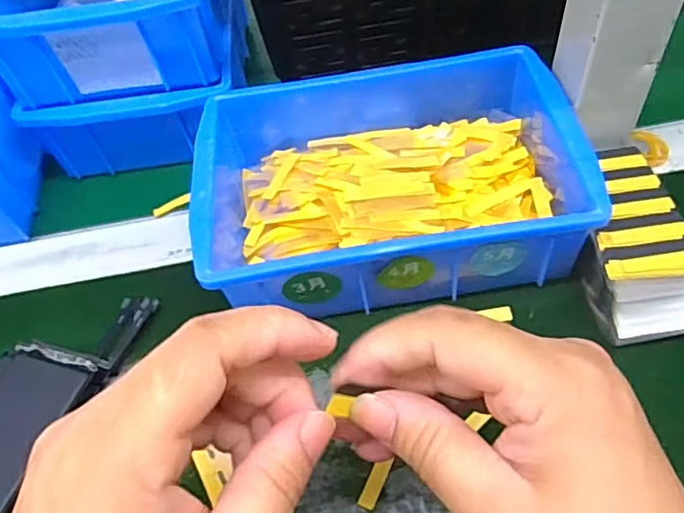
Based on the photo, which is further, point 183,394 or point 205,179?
point 205,179

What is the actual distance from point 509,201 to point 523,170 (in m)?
0.03

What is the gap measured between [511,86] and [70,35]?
257 millimetres

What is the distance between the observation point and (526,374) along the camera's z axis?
15.3 cm

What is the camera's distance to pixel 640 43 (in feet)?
0.88

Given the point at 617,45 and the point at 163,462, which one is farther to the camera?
the point at 617,45

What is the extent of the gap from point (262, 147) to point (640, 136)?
246 mm

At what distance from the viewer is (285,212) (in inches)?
13.06

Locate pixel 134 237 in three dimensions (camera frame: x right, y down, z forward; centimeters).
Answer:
(-12.7, -1.3, 37.0)

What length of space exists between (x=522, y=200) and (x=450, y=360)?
17.4 centimetres

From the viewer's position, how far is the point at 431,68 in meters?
0.34

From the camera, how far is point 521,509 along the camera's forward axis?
0.492 ft

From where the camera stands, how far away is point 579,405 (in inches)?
5.86

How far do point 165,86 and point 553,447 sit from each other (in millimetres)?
298

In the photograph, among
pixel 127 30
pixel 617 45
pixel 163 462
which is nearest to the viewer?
pixel 163 462

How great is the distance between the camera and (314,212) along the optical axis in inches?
12.95

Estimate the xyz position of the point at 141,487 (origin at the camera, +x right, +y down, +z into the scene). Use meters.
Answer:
(-0.045, 0.052, 0.142)

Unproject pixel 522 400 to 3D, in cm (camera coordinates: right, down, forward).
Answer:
(4.8, 3.7, 15.3)

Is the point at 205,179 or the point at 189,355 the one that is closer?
the point at 189,355

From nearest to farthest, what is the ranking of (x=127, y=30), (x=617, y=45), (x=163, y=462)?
(x=163, y=462) < (x=617, y=45) < (x=127, y=30)

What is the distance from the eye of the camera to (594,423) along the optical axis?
0.482 feet

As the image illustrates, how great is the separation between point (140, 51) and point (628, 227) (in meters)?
0.28

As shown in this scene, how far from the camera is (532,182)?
0.31m
